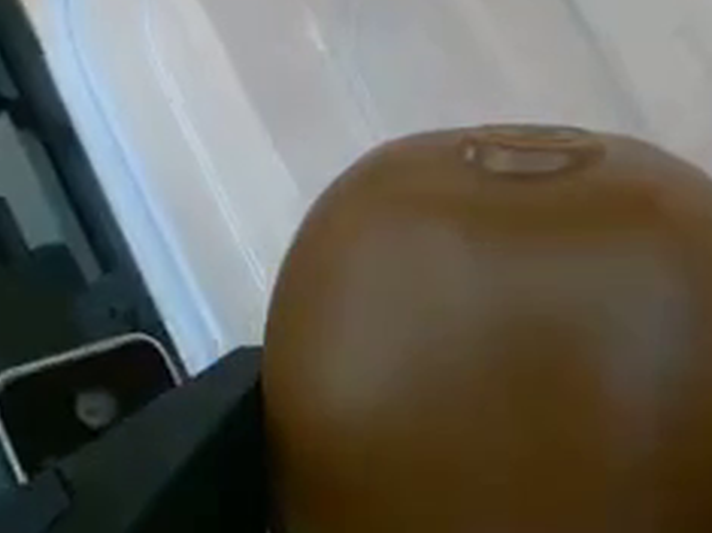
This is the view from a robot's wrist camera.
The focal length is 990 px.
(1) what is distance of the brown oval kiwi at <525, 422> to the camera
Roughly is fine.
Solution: 8 cm from the camera.
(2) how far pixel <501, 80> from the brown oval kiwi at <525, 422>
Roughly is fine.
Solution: 11 cm
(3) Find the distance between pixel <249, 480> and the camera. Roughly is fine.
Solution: About 10 cm.
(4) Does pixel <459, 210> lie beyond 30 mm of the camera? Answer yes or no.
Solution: Yes
